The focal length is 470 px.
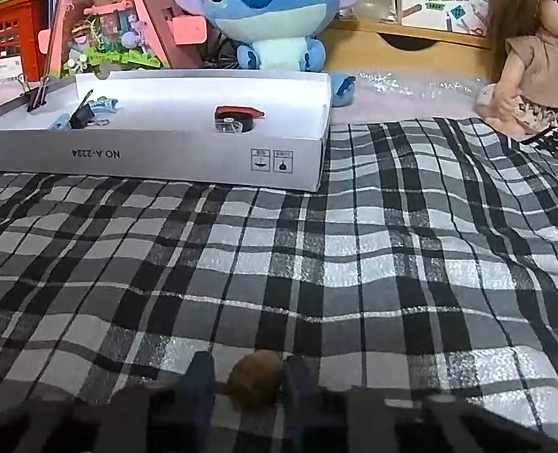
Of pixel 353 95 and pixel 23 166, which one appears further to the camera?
pixel 353 95

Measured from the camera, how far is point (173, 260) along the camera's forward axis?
228 millimetres

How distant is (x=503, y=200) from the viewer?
30.4 centimetres

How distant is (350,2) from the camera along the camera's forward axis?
0.490m

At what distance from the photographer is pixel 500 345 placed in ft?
0.566

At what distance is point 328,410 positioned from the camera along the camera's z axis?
90 millimetres

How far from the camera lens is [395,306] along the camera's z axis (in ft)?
0.654

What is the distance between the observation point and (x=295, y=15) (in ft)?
1.500

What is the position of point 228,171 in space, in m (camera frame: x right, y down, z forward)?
(-0.032, -0.036, 0.299)

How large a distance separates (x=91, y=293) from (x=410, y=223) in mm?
178

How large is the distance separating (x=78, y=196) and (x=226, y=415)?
191mm

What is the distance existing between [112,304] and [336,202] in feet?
0.489

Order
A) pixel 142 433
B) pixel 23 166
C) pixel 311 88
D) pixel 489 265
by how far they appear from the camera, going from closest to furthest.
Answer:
pixel 142 433, pixel 489 265, pixel 23 166, pixel 311 88

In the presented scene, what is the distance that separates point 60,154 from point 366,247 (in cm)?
22.0

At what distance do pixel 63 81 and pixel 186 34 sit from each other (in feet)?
0.502

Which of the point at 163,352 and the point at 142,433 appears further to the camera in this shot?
the point at 163,352

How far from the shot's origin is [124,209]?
0.271 meters

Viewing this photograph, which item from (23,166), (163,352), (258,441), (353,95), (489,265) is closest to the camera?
(258,441)

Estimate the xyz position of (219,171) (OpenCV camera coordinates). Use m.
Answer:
(-0.038, -0.036, 0.300)

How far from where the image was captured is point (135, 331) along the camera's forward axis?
185mm

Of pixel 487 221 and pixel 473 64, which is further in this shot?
pixel 473 64

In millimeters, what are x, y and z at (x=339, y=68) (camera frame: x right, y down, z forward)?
(78, -201, 575)

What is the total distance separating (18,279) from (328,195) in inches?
7.45
